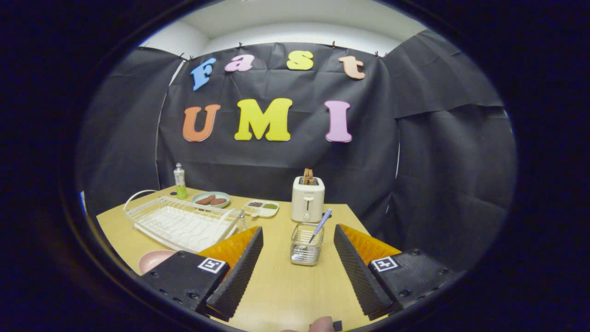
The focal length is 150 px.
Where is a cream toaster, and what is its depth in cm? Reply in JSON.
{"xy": [306, 198], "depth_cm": 52.2}
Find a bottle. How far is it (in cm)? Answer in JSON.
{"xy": [179, 172], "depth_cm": 57.8}
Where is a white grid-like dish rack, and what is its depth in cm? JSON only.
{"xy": [187, 225], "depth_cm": 37.7}
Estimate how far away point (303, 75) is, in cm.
79.9
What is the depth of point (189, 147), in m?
0.825
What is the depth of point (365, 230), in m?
0.464
